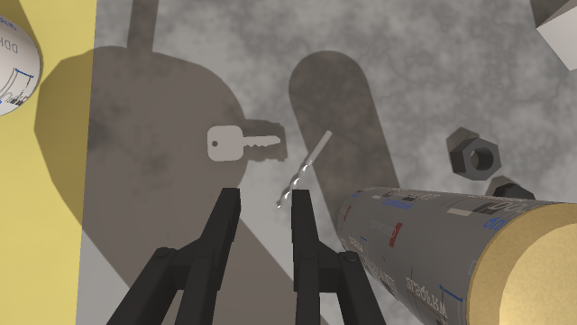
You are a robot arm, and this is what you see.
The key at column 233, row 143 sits 0.19 metres from the camera.
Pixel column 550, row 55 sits 0.22 metres from the camera.
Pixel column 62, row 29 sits 0.19 metres from the camera.
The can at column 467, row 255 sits 0.07 metres from the camera.
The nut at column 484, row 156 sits 0.20 metres from the camera.
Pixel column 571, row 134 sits 0.21 metres from the camera.
